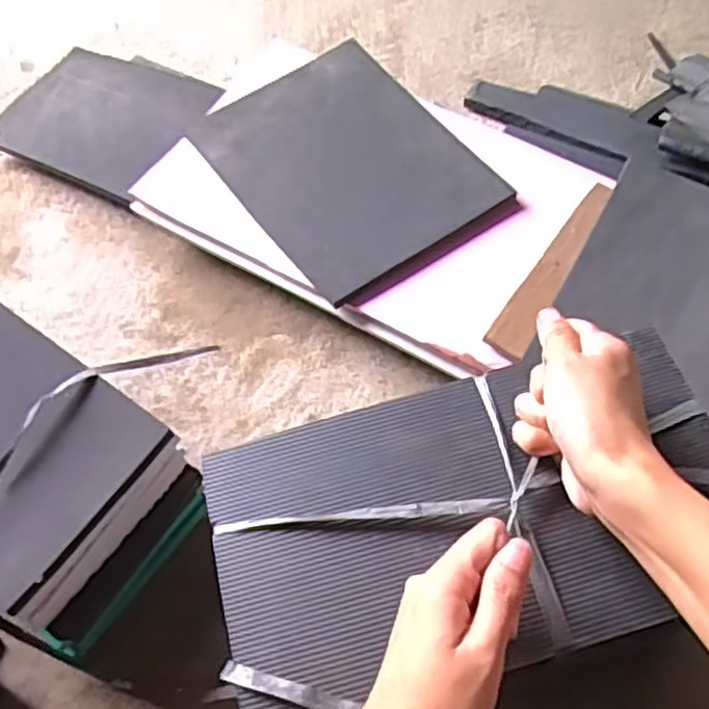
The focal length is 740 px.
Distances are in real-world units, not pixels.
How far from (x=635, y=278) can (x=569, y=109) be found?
10.96 inches

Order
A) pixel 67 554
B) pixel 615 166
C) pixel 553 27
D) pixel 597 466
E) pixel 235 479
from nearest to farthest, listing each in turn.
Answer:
pixel 597 466, pixel 235 479, pixel 67 554, pixel 615 166, pixel 553 27

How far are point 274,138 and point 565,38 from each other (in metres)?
0.42

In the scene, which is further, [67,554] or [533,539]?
[67,554]

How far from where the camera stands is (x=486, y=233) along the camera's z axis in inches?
28.49

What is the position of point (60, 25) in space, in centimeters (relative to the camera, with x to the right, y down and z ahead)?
(-40.6, -45.5, 101.7)

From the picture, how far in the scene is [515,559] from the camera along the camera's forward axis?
1.029 ft

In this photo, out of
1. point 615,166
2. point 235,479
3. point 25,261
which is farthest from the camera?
point 25,261

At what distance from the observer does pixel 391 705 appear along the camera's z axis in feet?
0.96

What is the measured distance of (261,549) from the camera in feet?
1.31

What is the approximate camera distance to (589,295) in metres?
0.64

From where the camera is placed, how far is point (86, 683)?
1.949 ft

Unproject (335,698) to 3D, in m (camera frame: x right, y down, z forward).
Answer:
(-0.009, 0.165, 0.354)

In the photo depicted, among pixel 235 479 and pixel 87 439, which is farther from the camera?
pixel 87 439

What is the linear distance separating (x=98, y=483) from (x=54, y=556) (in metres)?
0.05

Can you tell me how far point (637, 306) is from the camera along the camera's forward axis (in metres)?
0.64

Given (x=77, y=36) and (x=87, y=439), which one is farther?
(x=77, y=36)

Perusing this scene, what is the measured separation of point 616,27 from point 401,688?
0.92 metres

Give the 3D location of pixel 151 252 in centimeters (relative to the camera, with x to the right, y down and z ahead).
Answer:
(-22.3, -11.2, 80.7)

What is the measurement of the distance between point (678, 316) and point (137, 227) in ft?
1.86

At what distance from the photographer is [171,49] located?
971 millimetres

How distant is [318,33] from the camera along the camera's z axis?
96.6 centimetres

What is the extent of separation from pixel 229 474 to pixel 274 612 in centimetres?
8.2
